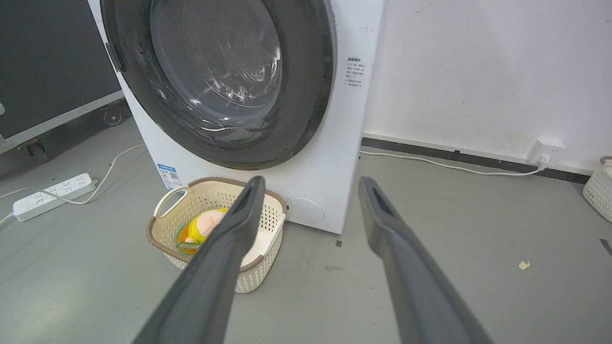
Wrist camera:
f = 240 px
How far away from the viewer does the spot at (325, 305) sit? 54.7 cm
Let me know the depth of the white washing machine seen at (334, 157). 51.1 cm
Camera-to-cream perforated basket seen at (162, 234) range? 55.9 cm
